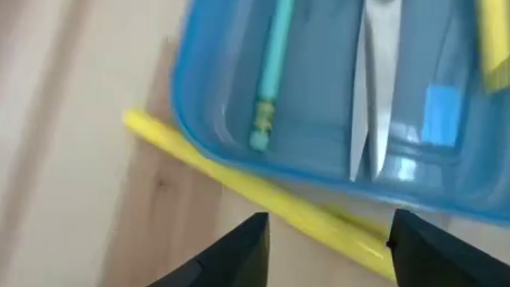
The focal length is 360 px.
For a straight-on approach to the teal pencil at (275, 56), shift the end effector 21 millimetres to the left and 45 millimetres up.
